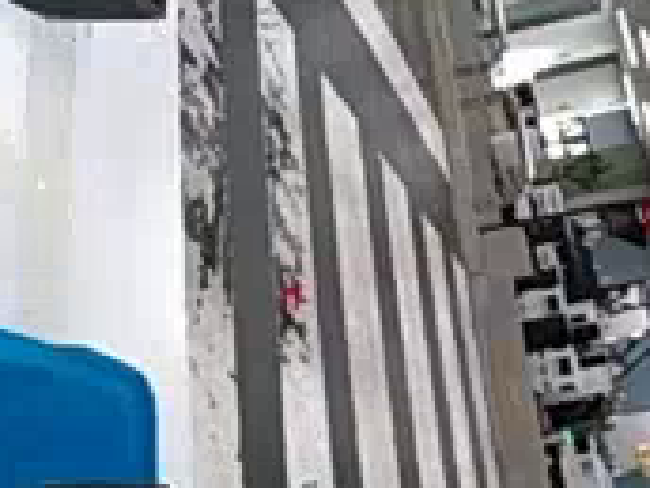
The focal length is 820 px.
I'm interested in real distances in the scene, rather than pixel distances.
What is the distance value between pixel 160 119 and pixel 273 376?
2095 millimetres

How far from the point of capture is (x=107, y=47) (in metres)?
0.726

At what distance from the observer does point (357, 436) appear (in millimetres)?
3426

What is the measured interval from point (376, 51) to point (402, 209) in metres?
1.074

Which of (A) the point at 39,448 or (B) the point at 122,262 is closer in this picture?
(A) the point at 39,448

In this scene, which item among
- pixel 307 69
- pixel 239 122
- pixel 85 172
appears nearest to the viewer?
pixel 85 172

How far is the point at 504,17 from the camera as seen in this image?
846.1cm

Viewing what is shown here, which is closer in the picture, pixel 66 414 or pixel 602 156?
pixel 66 414

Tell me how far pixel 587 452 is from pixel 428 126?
464.2cm

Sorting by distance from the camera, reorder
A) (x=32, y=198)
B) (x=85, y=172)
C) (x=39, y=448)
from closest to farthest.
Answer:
(x=39, y=448)
(x=32, y=198)
(x=85, y=172)

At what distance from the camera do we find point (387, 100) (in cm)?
536.6

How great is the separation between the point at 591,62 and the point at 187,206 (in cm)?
678.8

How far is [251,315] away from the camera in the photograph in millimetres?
2736

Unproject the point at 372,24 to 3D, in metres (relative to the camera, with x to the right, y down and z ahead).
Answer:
(0.328, -1.449, 5.454)

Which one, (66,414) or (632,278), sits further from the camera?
(632,278)

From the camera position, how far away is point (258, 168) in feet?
10.020

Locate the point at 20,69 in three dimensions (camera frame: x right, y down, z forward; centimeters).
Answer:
(-20.7, -12.1, 61.4)

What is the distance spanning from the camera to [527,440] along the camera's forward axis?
7226 mm

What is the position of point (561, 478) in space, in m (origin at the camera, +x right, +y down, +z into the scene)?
(2.587, 2.579, 8.690)

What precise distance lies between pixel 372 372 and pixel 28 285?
3.307 meters

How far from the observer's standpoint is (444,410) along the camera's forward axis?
16.492 feet

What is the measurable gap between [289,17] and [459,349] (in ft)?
9.729

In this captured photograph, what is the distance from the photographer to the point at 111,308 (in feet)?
2.114
